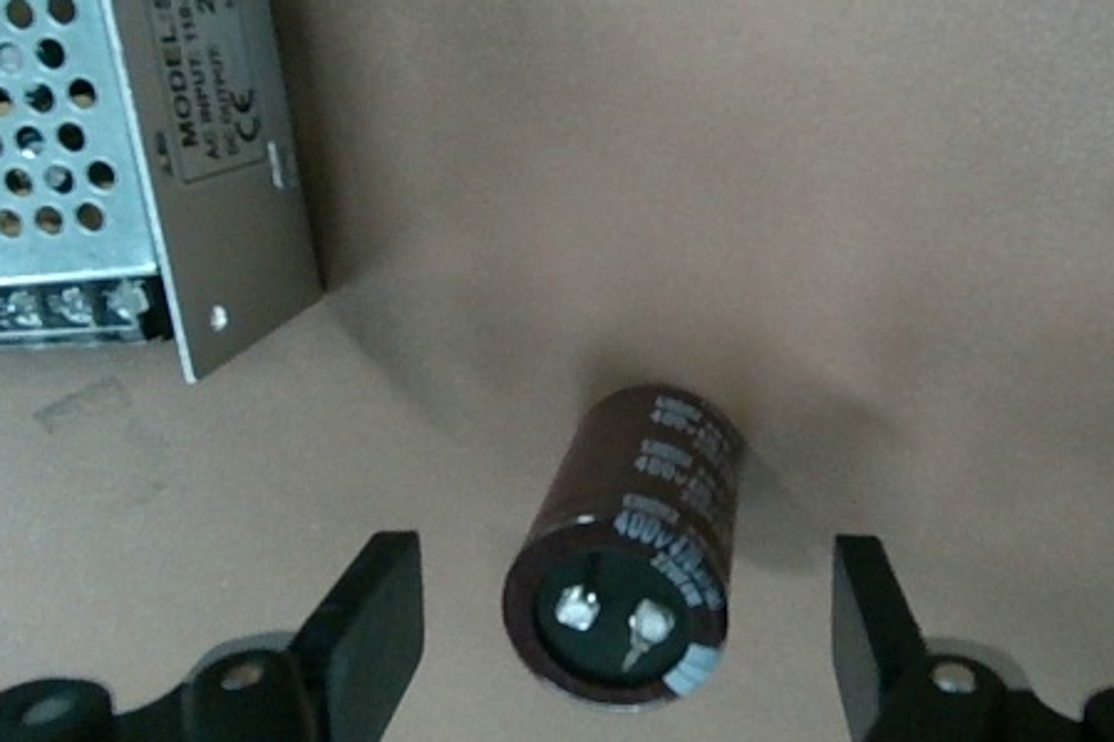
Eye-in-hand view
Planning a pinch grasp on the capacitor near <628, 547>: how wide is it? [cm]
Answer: 2.8 centimeters.
